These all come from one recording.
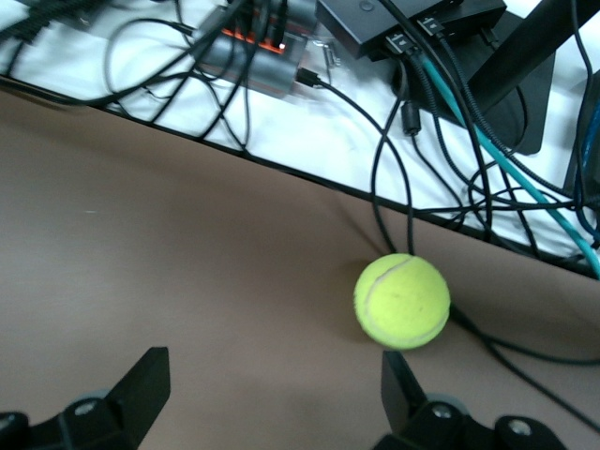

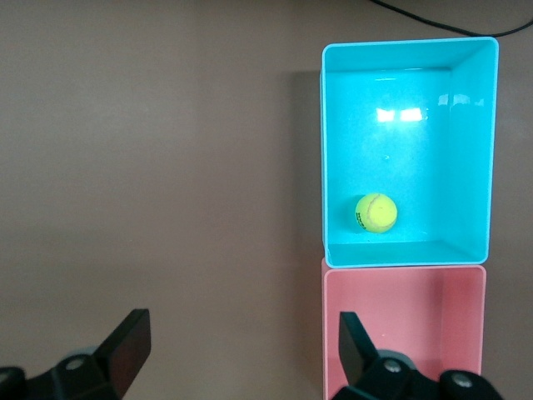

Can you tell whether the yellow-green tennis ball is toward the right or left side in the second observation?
Right

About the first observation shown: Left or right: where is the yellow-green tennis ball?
Right

